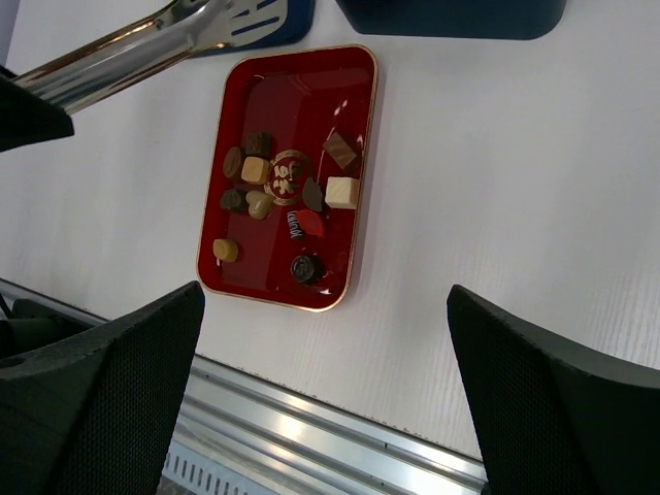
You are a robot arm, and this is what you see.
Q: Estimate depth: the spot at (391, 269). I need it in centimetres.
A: around 34.2 centimetres
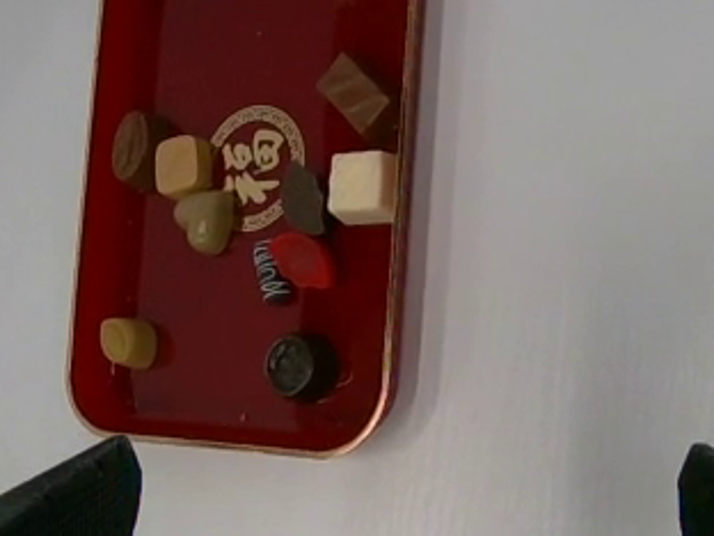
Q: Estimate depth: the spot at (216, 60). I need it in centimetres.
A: around 41.9 centimetres
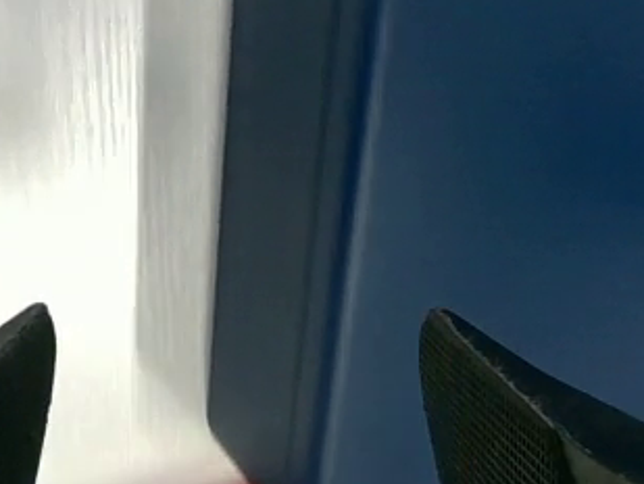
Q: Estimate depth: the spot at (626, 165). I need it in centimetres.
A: around 23.3 centimetres
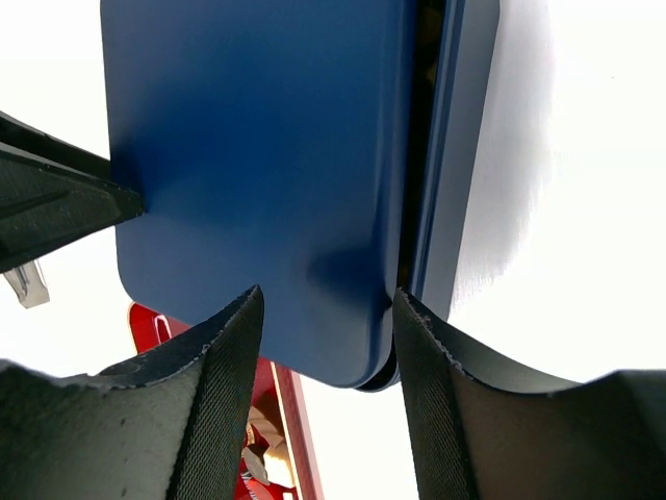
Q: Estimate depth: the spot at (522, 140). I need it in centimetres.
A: around 17.8 centimetres
